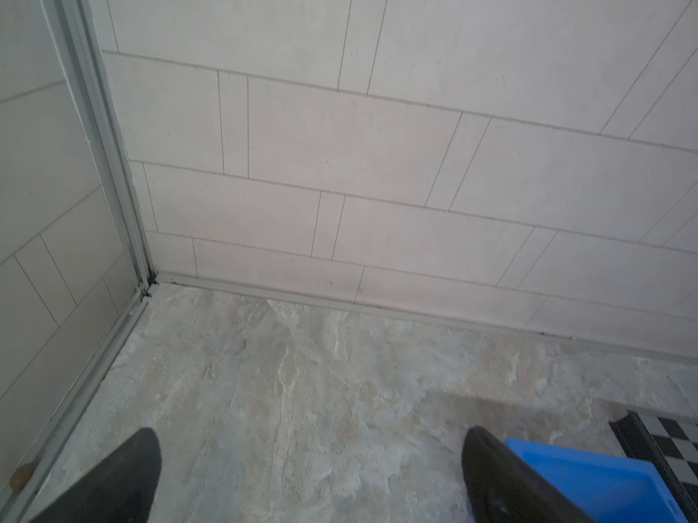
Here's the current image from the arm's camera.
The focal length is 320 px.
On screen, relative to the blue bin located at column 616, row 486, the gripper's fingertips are higher.
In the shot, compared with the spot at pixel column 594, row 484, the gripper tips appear higher.
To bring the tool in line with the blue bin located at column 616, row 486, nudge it right.
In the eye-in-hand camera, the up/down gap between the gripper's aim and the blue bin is 27.6 centimetres down.
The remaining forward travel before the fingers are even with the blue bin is 13.1 centimetres.
